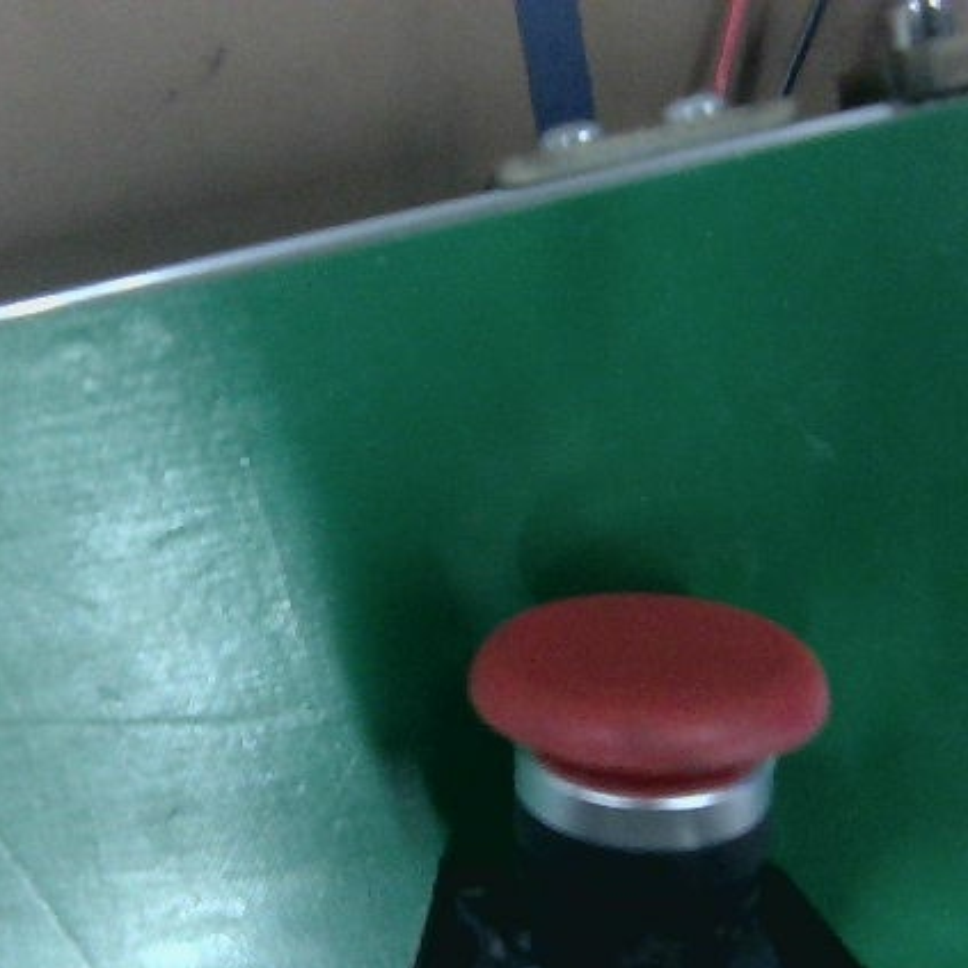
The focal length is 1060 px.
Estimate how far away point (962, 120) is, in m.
0.12
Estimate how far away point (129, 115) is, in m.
0.18
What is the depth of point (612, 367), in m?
0.12
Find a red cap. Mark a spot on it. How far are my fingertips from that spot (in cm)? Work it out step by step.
Where the fingertips would meet: pixel (613, 932), depth ≈ 16.0 cm
Red cap: pixel (635, 692), depth ≈ 11.5 cm
Ahead = object depth - fingertip depth = 11.5 - 16.0 = -4.5 cm
Right of the fingertips ≈ -0.1 cm
Down from the fingertips ≈ -4.2 cm
Total distance = √(ahead² + right² + down²) = √((-4.5)² + (-0.1)² + (-4.2)²) = 6.2 cm
